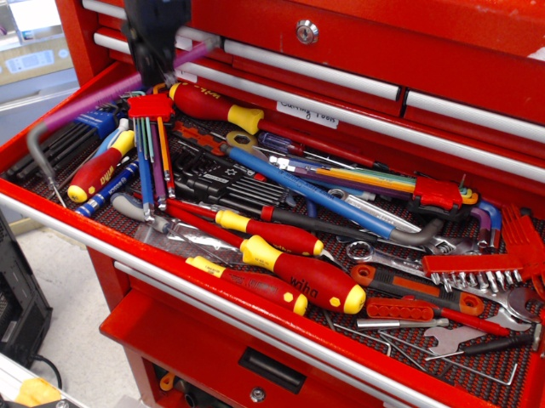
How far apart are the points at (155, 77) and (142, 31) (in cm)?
5.1
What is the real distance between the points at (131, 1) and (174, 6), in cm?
3.3
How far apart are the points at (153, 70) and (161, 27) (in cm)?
3.7
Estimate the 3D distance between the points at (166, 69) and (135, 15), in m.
0.048
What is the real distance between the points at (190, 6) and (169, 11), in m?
0.019
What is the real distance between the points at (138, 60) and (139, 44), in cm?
1.8
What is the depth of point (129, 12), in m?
0.430
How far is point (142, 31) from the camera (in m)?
0.422
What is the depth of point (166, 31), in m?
0.432
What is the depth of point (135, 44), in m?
0.463
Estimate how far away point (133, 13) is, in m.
0.420
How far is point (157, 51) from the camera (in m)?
0.419
